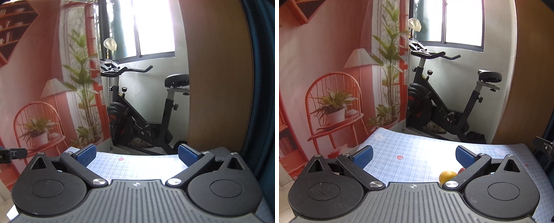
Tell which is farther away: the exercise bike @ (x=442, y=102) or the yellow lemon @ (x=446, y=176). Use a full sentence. Given the exercise bike @ (x=442, y=102) and the yellow lemon @ (x=446, y=176), the farther one from the lens is the exercise bike.
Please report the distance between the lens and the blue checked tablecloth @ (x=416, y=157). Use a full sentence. Looking through the camera, the blue checked tablecloth @ (x=416, y=157) is about 506 millimeters away.
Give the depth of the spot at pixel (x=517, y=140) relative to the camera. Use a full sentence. From where the picture was taken, the spot at pixel (x=517, y=140) is about 574 millimeters away.
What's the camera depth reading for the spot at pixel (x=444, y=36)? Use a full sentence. The spot at pixel (x=444, y=36) sits 1300 millimeters from the camera.
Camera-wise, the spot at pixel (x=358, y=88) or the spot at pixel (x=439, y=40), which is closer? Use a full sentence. Comparing the spot at pixel (x=358, y=88) with the spot at pixel (x=439, y=40), the nearer to the camera is the spot at pixel (x=358, y=88).
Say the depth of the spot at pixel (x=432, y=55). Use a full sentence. The estimated depth of the spot at pixel (x=432, y=55) from the camera is 846 millimeters.
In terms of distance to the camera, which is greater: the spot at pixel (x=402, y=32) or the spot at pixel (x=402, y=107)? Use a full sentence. Depth comparison of the spot at pixel (x=402, y=32) and the spot at pixel (x=402, y=107): the farther is the spot at pixel (x=402, y=107).
